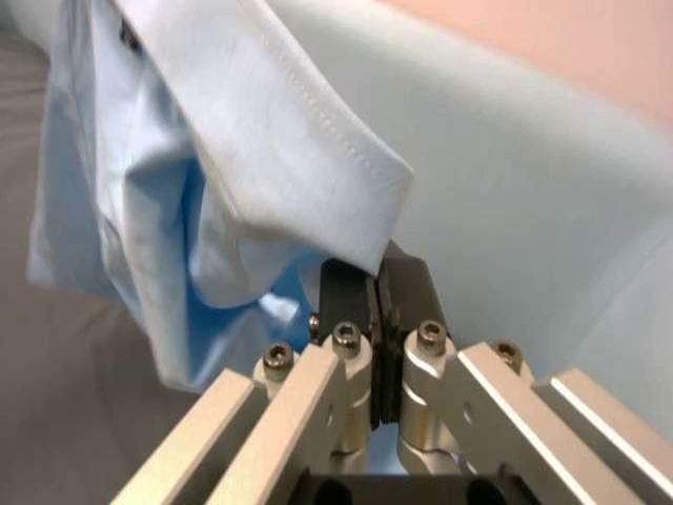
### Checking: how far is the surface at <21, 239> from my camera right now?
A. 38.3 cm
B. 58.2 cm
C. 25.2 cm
B.

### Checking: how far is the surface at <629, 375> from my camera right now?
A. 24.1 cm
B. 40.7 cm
B.

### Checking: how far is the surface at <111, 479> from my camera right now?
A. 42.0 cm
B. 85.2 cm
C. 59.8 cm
A.

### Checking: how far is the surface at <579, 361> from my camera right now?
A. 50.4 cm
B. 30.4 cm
A.

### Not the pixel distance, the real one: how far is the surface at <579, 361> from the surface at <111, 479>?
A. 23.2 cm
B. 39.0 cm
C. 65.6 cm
C.

